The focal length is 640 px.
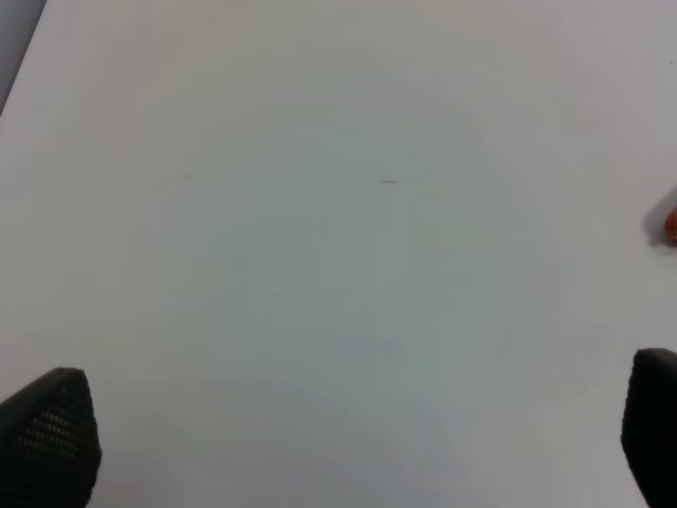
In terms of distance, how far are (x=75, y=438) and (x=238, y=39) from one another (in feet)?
1.52

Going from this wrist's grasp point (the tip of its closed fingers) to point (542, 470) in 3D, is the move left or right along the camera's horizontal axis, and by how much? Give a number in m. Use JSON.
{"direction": "right", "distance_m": 0.103}

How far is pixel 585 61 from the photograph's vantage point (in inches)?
20.08

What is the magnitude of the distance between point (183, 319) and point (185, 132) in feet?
0.50

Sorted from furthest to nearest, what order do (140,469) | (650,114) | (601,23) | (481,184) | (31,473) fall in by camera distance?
(601,23), (650,114), (481,184), (140,469), (31,473)

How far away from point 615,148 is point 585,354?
16.5cm

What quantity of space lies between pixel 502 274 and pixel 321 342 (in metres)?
0.12

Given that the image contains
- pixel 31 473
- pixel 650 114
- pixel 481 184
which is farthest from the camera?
pixel 650 114

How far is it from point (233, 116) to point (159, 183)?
3.03 inches

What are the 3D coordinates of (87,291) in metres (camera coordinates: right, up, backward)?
(-0.158, -0.022, -0.404)

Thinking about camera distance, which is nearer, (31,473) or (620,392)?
(31,473)

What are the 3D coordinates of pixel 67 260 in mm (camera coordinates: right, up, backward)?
(-176, -3, -416)

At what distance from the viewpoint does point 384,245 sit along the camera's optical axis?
42.1 cm

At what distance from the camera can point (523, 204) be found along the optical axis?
43.8 centimetres

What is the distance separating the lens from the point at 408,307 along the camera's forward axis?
39.7cm

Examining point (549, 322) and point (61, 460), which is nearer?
point (61, 460)

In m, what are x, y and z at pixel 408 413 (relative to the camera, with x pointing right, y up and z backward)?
(0.038, -0.088, -0.362)

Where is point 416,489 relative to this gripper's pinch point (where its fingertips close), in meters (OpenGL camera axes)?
(0.035, -0.095, -0.221)

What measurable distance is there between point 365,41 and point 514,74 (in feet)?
0.40

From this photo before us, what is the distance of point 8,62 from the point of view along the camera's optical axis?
1.682 ft

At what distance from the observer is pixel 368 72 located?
1.655 feet

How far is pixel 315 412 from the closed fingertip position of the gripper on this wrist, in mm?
251

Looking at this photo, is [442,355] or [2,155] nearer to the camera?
[442,355]

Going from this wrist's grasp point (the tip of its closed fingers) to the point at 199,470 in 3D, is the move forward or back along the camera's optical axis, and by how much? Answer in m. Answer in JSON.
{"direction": "forward", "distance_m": 0.227}

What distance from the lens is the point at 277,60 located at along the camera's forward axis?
51.1 cm

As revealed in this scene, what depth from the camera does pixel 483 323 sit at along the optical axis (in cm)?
39.1

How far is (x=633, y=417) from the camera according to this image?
118 millimetres
